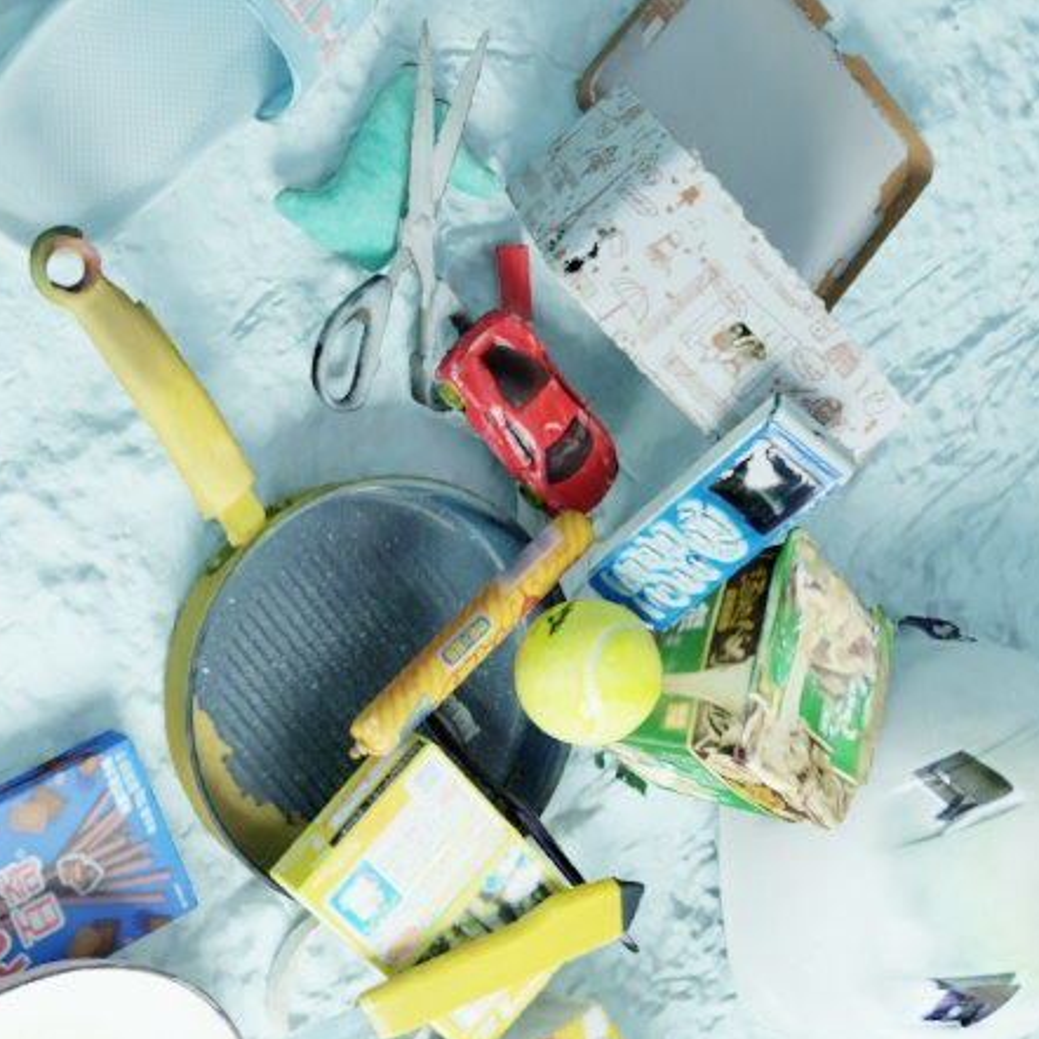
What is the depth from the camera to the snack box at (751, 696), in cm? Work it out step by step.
Edges: (809, 535), (693, 798)
Real size across the view ~ 13.4 cm
Apparent size = sqrt((809 - 693)**2 + (798 - 535)**2) = 287 px
Focal length ~ 2160 px
Distance from the camera = focal length * real size / apparent size = 2160 * 13.4 / 287 = 100.9 cm
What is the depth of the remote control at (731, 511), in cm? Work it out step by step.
Edges: (617, 603), (819, 427)
Real size across the view ~ 11.8 cm
Apparent size = sqrt((819 - 617)**2 + (603 - 427)**2) = 268 px
Distance from the camera = focal length * real size / apparent size = 2160 * 11.8 / 268 = 95.1 cm
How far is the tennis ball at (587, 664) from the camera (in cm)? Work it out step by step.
Edges: (512, 672), (664, 672)
Real size across the view ~ 6.7 cm
Apparent size = 664 - 512 = 152 px
Distance from the camera = focal length * real size / apparent size = 2160 * 6.7 / 152 = 95.2 cm
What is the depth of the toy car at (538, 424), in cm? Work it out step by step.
Edges: (466, 328), (595, 507)
Real size across the view ~ 10.0 cm
Apparent size = sqrt((595 - 466)**2 + (507 - 328)**2) = 221 px
Distance from the camera = focal length * real size / apparent size = 2160 * 10.0 / 221 = 97.7 cm
